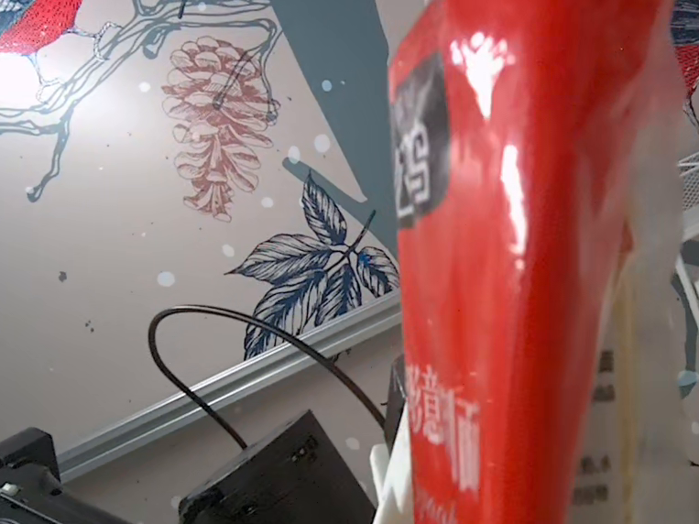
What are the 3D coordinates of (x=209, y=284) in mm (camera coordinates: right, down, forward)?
(-137, 25, 712)

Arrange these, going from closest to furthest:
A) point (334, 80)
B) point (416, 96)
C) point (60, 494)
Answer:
point (416, 96)
point (60, 494)
point (334, 80)

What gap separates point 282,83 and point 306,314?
8.93 inches

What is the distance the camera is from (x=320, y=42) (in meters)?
0.685

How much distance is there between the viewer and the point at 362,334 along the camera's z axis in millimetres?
664

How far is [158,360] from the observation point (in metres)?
0.716

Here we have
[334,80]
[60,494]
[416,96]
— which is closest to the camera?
[416,96]

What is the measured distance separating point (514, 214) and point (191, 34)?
0.689 meters

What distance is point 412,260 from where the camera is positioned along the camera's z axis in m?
0.090

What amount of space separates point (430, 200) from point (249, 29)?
0.654 metres

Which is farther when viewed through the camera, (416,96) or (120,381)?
(120,381)

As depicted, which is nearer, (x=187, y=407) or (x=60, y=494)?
(x=60, y=494)

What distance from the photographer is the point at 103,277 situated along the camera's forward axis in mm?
724

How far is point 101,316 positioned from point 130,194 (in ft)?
0.404

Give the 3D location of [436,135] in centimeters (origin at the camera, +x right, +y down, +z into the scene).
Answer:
(1.2, -1.5, 8.1)

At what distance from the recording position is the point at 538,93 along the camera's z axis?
0.062m

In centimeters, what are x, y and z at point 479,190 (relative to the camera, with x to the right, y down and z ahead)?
(1.5, -0.8, 7.0)

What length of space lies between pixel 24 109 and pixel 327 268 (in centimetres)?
32.3

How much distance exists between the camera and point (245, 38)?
0.694m

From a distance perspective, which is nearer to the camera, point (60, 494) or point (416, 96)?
point (416, 96)

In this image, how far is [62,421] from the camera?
73.7cm

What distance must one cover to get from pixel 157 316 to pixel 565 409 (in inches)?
27.21

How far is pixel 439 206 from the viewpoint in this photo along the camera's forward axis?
0.262 feet
